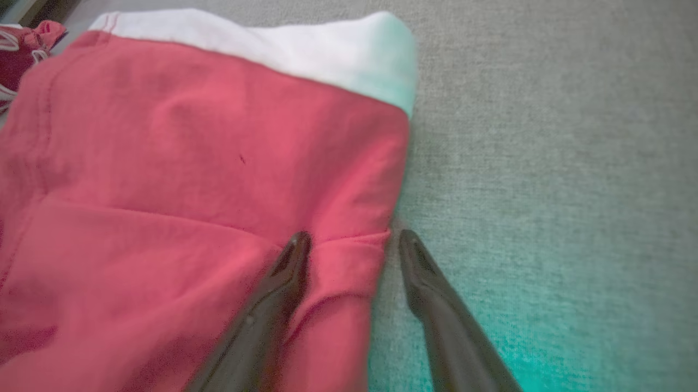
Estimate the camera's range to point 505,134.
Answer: 9.9 cm
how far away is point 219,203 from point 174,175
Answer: 1.9 cm
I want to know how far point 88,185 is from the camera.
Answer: 9.7 cm
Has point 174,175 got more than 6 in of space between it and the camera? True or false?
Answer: false
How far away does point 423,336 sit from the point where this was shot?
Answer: 8.8 cm
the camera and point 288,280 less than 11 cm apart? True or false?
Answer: true
